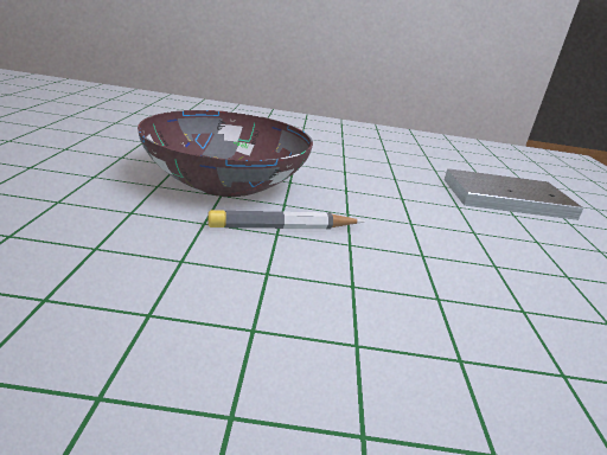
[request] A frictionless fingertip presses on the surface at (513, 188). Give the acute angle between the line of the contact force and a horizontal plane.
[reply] 90°
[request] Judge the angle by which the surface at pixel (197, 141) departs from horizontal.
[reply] 45°
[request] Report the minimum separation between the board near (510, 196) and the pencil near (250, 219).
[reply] 105 millimeters
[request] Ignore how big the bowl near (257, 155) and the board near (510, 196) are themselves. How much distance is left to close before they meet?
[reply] 125 millimeters
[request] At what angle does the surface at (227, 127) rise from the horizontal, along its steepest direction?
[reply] 61°
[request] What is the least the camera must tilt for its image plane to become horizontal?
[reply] 63°
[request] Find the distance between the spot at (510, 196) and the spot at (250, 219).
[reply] 208 millimeters
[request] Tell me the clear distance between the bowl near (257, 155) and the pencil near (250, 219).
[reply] 19 millimeters
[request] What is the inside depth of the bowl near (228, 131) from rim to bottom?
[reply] 29 millimeters
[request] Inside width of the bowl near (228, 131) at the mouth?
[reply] 114 millimeters
